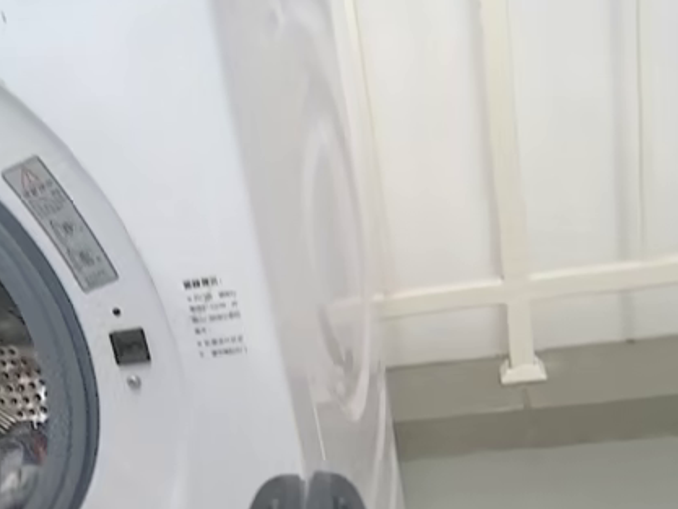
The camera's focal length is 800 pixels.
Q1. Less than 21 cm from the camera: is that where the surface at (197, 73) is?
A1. no

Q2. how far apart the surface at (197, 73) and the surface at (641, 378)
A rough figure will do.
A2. About 104 cm.

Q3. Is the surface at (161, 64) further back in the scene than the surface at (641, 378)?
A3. no

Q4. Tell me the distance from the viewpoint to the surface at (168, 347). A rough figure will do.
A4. About 47 cm.

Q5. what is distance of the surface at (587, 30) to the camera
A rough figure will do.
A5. Close to 119 cm.

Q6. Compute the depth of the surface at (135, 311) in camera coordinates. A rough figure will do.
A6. About 46 cm from the camera.

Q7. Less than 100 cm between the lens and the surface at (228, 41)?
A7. yes

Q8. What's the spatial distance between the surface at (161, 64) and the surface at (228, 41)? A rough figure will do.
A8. ~4 cm

